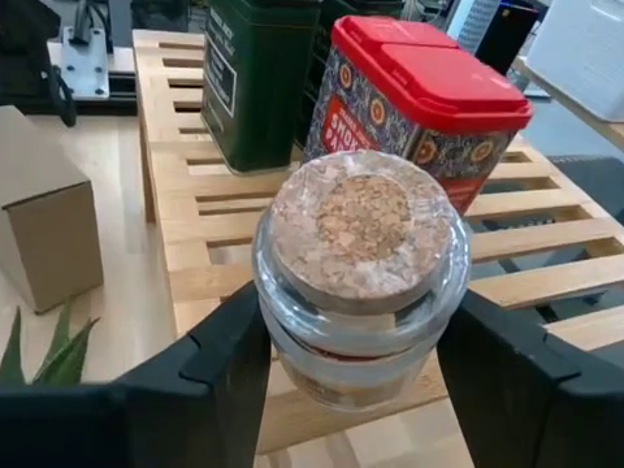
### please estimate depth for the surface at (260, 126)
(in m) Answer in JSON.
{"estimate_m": 0.186}

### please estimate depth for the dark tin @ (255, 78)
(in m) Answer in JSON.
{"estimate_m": 0.169}

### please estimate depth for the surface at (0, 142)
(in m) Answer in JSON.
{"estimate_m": 0.274}

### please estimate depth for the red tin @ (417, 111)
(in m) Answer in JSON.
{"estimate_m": 0.118}

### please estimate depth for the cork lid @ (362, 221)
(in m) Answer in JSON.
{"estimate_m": 0.072}

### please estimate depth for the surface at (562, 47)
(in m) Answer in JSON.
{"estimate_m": 0.920}

